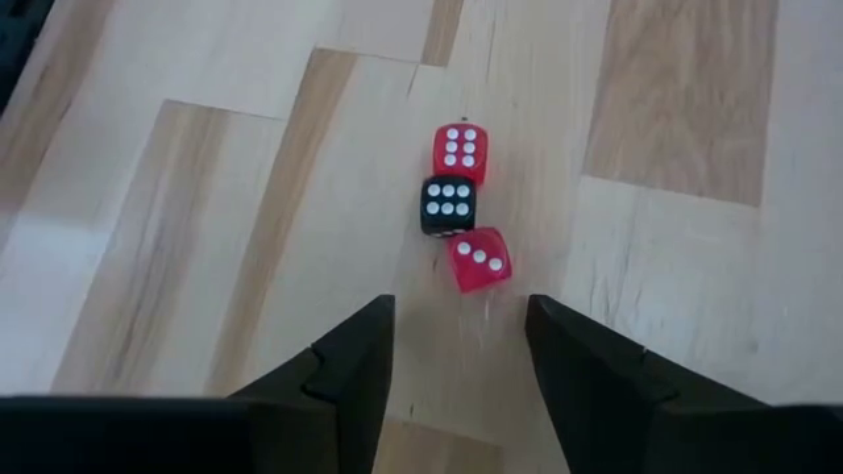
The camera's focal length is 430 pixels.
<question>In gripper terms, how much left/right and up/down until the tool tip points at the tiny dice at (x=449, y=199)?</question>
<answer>0 cm left; 3 cm up</answer>
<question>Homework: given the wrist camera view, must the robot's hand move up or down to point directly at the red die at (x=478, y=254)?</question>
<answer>up</answer>
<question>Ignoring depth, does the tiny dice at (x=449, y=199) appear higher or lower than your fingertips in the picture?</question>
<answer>higher</answer>
